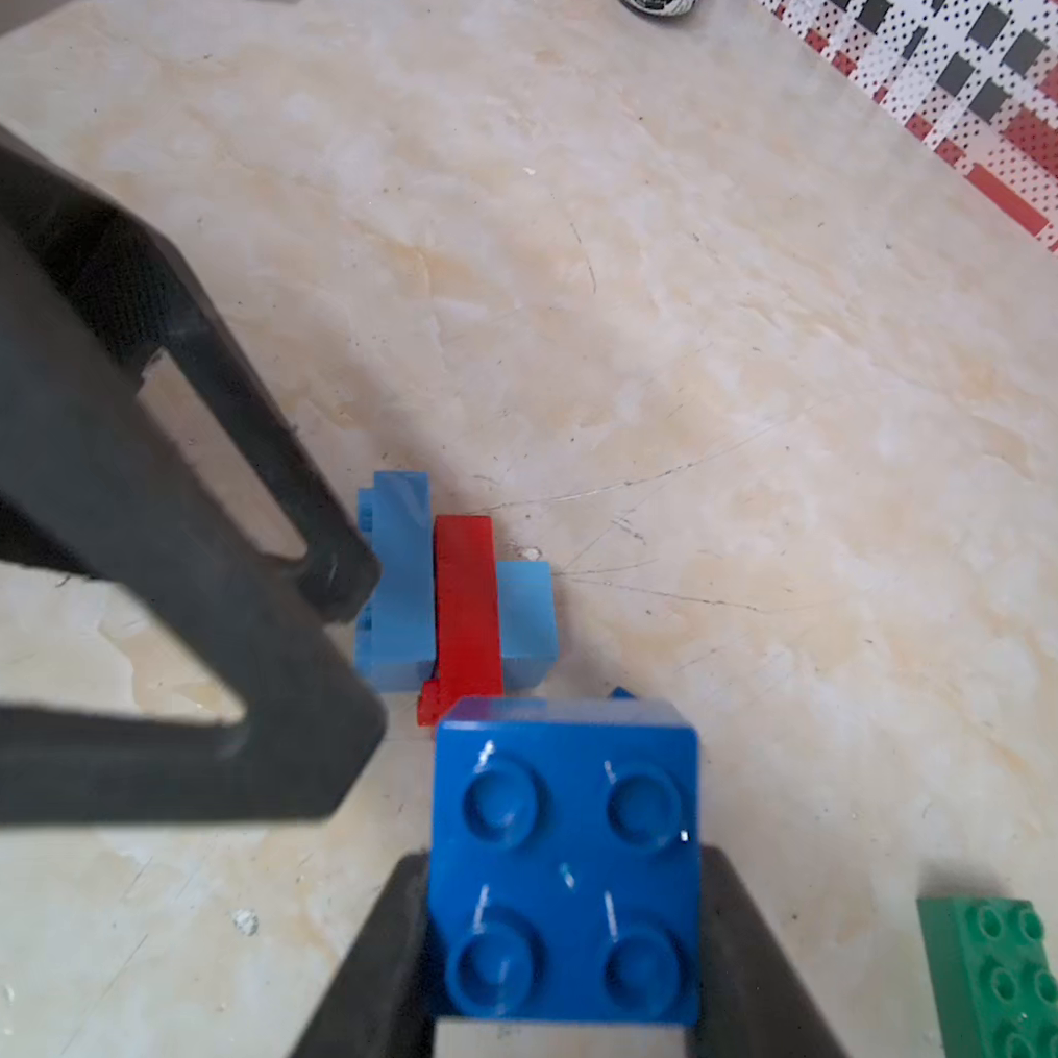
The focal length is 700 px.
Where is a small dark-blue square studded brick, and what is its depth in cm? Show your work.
Position in the image: (564, 826)
Opposite edges: (431, 861), (698, 861)
Size in pixels = 698 - 431 = 267 px
Physical size: about 3.0 cm
Distance = focal length * physical size / size in pixels = 700 * 3.0 / 267 = 7.9 cm
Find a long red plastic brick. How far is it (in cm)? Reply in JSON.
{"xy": [467, 561], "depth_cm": 23.2}
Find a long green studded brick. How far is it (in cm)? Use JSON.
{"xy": [1009, 1052], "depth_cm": 20.9}
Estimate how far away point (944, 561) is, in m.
0.331
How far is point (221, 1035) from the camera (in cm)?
18.4
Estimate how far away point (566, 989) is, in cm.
7.7
